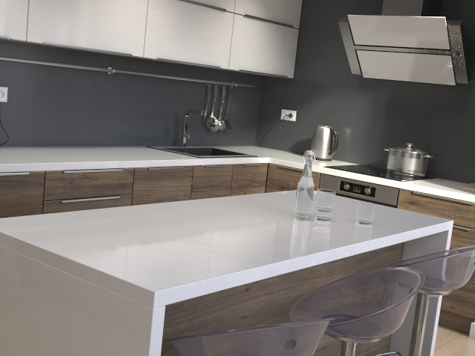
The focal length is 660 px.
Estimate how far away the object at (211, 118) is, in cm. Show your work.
Opposite edges: (214, 84), (217, 131)
True size ≈ 37.1 cm
Size in the image = √((217 − 214)² + (131 − 84)²) = 47 px
Depth = focal length × true size / size in the image = 660 × 37.1 / 47 = 521.0 cm
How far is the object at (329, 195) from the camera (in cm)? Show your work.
Opposite edges: (294, 206), (373, 207)
True size ≈ 31.3 cm
Size in the image = √((373 − 294)² + (207 − 206)²) = 79 px
Depth = focal length × true size / size in the image = 660 × 31.3 / 79 = 261.5 cm
